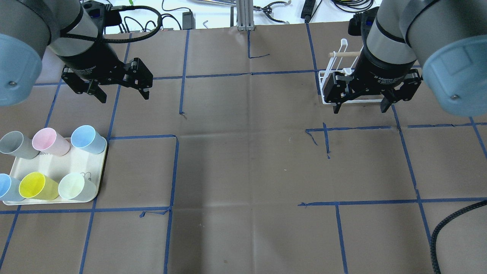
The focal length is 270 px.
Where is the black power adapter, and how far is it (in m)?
(188, 20), 1.212 m
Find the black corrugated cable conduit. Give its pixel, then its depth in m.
(435, 233), 0.729 m
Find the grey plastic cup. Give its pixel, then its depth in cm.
(13, 143), 86.0 cm
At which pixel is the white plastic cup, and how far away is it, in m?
(73, 186), 0.803 m
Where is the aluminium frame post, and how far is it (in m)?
(245, 20), 1.027 m
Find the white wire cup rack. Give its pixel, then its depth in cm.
(342, 62), 97.5 cm
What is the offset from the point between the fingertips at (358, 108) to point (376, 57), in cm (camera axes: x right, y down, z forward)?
-4.6, -5.4, -16.5
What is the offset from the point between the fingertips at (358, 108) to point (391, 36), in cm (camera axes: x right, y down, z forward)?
-4.6, -6.8, -20.4
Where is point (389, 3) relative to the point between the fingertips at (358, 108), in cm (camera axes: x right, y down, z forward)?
-6.1, -9.7, -22.7
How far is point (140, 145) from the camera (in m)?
0.888
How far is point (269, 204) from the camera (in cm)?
78.1
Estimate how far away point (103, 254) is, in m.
0.751
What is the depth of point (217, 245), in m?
0.744
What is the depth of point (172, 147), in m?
0.873
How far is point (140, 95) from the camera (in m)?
0.975
